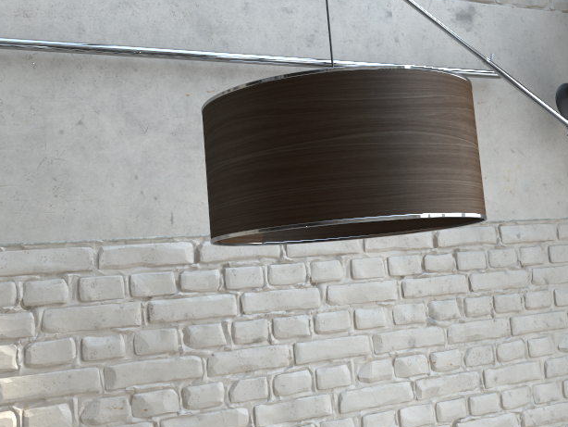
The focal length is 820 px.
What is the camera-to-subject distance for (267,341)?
2353mm

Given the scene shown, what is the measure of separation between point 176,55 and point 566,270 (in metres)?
1.58

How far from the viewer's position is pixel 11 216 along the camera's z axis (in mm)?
2071

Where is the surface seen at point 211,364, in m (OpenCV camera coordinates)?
(-0.20, 0.41, 2.26)

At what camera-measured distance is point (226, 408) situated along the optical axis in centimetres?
227

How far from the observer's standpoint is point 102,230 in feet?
7.11

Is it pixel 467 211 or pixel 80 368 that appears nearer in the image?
pixel 467 211

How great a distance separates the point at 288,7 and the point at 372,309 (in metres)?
0.96

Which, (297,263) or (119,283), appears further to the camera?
(297,263)

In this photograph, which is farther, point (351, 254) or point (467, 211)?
point (351, 254)

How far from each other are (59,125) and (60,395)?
0.69m

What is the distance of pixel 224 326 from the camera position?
7.53 ft

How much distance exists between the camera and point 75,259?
2.13 m

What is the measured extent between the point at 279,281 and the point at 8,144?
0.83 metres

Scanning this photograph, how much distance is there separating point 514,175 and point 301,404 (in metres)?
1.12

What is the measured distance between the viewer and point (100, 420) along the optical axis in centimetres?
211

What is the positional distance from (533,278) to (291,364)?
0.97 metres

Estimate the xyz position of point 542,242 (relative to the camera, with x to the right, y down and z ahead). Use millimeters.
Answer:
(909, 100, 2863)

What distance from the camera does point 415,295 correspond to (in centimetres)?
259

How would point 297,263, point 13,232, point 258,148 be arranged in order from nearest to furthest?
point 258,148 < point 13,232 < point 297,263

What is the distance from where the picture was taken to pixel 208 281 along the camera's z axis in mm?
2284

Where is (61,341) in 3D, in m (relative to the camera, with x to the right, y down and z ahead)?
(-0.56, 0.32, 2.09)

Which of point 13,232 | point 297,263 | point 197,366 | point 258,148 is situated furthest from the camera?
point 297,263
